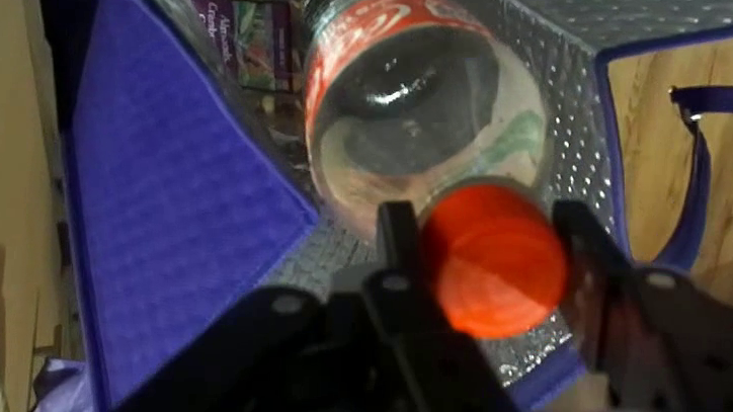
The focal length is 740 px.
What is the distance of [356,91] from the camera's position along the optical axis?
0.667 feet

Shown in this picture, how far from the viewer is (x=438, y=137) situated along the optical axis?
0.198 m

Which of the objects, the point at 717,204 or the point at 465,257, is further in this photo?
the point at 717,204

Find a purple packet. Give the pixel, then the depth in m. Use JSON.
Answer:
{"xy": [258, 38], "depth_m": 0.524}

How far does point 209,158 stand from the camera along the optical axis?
0.987ft

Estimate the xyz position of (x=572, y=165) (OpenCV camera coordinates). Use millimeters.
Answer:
(96, -19, 347)

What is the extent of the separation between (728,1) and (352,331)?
0.266m

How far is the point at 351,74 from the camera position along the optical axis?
0.666 feet

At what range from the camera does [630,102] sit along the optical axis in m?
1.603

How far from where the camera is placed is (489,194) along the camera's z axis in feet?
0.529

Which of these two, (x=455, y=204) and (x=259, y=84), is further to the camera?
(x=259, y=84)

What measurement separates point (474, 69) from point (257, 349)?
11.5cm

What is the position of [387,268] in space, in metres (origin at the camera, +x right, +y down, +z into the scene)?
(0.004, 0.012, 0.138)

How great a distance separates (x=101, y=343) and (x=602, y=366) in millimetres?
237

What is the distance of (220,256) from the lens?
281 millimetres

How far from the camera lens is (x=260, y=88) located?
52.6cm

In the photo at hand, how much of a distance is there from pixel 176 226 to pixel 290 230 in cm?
6.7

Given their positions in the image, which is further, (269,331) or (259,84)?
(259,84)

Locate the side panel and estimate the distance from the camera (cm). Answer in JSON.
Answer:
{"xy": [178, 220], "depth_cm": 30.5}
